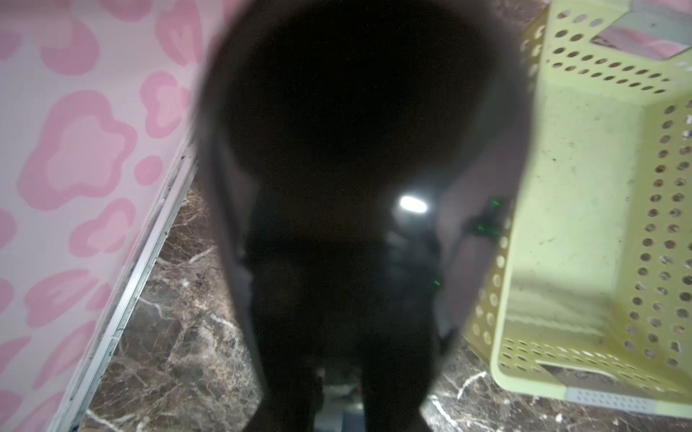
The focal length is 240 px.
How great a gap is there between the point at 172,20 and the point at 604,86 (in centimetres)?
43.9

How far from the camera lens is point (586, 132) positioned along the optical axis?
0.272 meters

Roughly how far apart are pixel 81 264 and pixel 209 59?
0.232 m

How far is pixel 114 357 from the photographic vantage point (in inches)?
9.64

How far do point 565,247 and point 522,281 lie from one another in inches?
2.42

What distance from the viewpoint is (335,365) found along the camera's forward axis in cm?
7.8

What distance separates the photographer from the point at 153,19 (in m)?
0.195

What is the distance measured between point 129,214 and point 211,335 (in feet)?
0.489

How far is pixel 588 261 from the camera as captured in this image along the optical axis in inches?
10.79

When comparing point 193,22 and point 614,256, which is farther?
point 614,256

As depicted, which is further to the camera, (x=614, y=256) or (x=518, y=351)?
(x=614, y=256)

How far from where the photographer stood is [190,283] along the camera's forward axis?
9.79 inches

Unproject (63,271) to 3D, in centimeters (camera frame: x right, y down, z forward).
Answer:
(-24.8, 4.7, 21.8)

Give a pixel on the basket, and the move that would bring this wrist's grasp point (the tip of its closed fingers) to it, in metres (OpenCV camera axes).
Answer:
(584, 187), offset (0.278, -0.080, 0.178)

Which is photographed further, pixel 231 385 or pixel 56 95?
pixel 231 385

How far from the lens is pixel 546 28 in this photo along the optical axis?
190 mm

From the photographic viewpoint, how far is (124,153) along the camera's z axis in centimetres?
22.5

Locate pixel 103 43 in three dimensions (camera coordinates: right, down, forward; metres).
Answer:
(-0.165, -0.114, 0.171)
